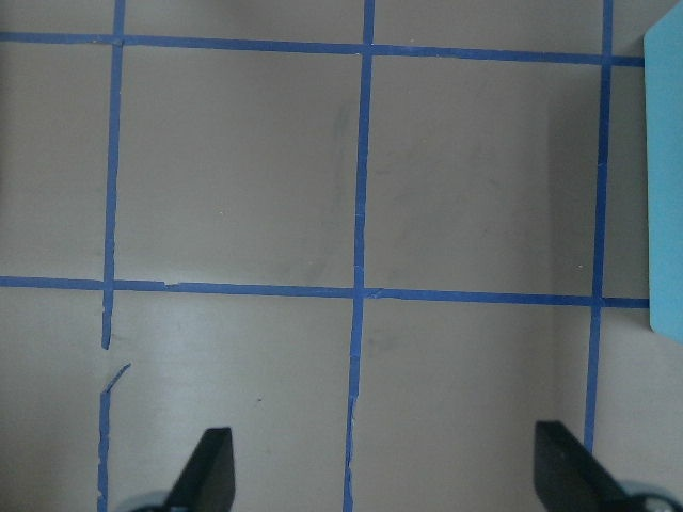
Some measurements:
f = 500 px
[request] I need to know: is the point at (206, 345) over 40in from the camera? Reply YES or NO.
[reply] NO
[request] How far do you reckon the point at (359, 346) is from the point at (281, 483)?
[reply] 6.3in
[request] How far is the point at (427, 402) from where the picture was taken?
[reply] 19.5in
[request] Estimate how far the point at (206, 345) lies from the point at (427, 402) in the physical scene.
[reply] 8.9in
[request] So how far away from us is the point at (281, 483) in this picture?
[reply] 19.6in
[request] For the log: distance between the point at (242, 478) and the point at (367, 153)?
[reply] 13.7in
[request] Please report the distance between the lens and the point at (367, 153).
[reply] 19.2in
